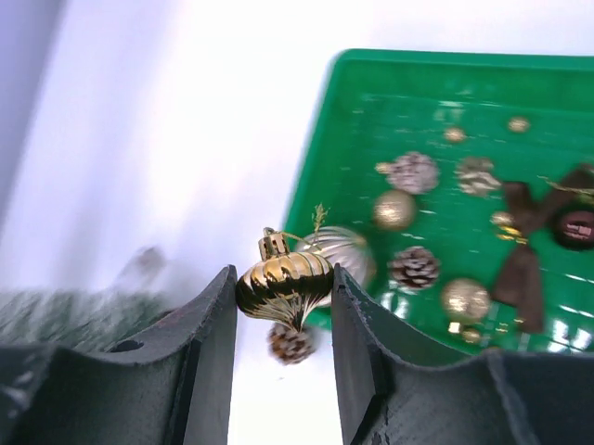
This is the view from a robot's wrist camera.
### In 'the gold ribbed bauble at 288,285 is ___ the camera than the pinecone at 415,266', which phrase, farther from or closer to, would make the sentence right?
Closer to

### From the camera's angle, does the gold ribbed bauble at 288,285 head right if it's pushed at the pinecone at 415,266?
Yes

### Asked to hand over the right-hand one of the two as seen in the picture, which would you give, the gold ribbed bauble at 288,285 or the pinecone at 415,266?
The pinecone

